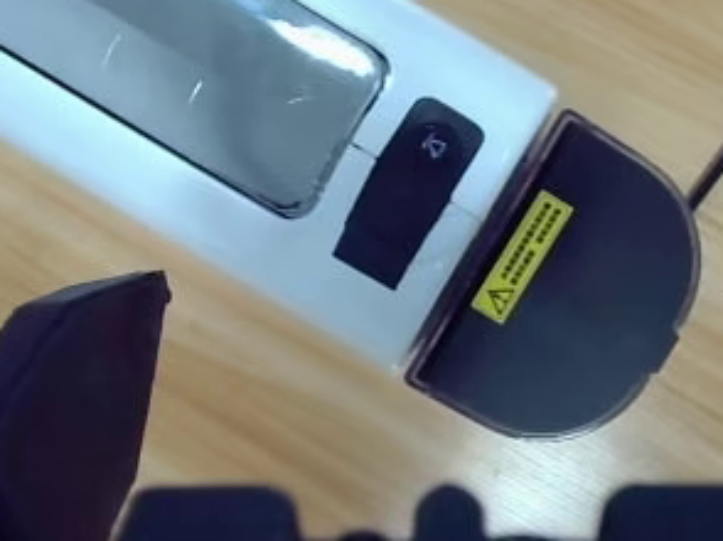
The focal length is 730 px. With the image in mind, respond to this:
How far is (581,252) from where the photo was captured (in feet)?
0.768

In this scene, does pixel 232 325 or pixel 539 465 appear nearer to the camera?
pixel 539 465

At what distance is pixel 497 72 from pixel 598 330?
0.089m

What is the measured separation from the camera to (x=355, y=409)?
41.1 centimetres

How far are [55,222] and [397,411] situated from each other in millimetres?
221

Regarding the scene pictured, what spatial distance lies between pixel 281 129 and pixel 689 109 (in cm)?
28.6

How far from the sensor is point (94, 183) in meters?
0.227

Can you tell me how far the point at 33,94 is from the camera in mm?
215

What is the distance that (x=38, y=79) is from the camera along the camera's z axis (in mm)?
211

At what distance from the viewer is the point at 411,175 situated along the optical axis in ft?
0.619

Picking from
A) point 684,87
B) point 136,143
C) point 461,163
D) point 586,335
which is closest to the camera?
point 461,163

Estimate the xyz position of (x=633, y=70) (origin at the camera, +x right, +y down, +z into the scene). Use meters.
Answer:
(0.150, -0.111, 0.398)

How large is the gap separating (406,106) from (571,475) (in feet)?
0.905

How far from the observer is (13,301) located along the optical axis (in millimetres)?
440

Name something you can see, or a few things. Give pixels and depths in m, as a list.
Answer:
- dark tank lid (576, 281): 0.234 m
- black button (404, 180): 0.189 m

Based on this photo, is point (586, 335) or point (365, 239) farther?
point (586, 335)

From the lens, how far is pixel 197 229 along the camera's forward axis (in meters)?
0.214

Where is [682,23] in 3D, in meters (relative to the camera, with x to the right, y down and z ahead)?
(0.177, -0.137, 0.395)
